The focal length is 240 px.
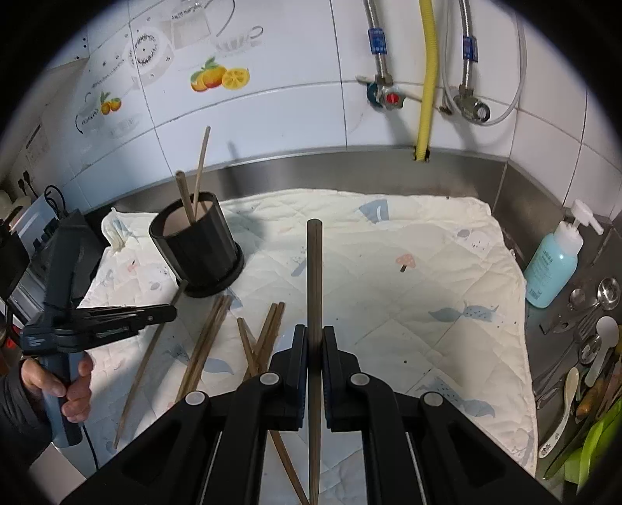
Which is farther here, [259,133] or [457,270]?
[259,133]

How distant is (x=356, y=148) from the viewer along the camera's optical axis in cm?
33.5

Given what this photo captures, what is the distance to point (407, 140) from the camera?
32.8cm

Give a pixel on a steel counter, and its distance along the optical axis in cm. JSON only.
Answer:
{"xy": [350, 167], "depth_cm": 35.0}

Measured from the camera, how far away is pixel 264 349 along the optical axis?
0.805ft

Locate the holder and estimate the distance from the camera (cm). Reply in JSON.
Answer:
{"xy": [196, 249], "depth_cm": 26.5}

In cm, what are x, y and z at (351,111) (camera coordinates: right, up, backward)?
(6.0, 23.9, -30.4)

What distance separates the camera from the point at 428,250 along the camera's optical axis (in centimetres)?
31.2

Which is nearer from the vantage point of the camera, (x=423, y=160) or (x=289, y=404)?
(x=289, y=404)

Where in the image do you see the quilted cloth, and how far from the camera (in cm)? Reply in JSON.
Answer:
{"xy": [408, 249], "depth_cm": 31.9}

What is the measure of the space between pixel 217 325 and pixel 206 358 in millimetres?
45

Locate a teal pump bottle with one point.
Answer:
(554,268)

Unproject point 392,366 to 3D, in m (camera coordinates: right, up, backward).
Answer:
(0.080, -0.098, -0.216)

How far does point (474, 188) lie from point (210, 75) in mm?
490

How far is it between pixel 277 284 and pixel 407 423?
264 mm

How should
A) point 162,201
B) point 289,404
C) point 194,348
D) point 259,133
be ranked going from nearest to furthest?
1. point 289,404
2. point 194,348
3. point 259,133
4. point 162,201

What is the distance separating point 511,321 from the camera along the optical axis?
0.209 meters

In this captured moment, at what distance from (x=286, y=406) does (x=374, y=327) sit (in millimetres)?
197

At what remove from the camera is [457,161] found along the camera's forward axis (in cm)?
31.7

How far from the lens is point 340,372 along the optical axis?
0.281 feet

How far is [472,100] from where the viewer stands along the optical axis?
0.207 meters
